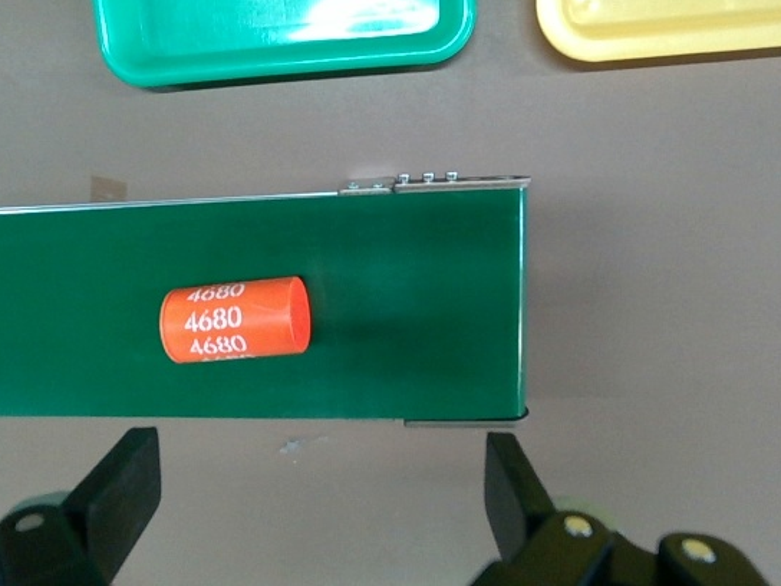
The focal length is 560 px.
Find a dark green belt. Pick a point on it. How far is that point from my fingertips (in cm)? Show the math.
Where the fingertips would meet: at (327, 446), depth ~ 16.4 cm
Dark green belt: at (46, 313), depth ~ 37.5 cm
Ahead = object depth - fingertip depth = 37.5 - 16.4 = 21.1 cm
Right of the fingertips ~ -20.5 cm
Down from the fingertips ~ -1.2 cm
Total distance = sqrt(ahead**2 + right**2 + down**2) = sqrt(21.1**2 + (-20.5)**2 + (-1.2)**2) = 29.4 cm
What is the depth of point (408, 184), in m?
0.333
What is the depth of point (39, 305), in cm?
37.4
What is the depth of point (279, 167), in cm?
40.8
